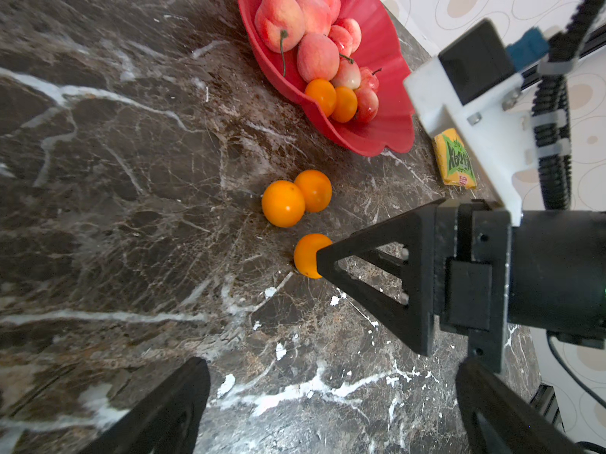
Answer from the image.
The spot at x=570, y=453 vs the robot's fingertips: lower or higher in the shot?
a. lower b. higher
a

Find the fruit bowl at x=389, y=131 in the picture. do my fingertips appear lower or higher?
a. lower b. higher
a

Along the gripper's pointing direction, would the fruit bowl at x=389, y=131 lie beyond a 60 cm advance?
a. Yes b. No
b

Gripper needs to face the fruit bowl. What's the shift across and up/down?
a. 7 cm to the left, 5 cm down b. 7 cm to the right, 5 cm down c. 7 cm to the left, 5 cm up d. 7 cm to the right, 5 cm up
d

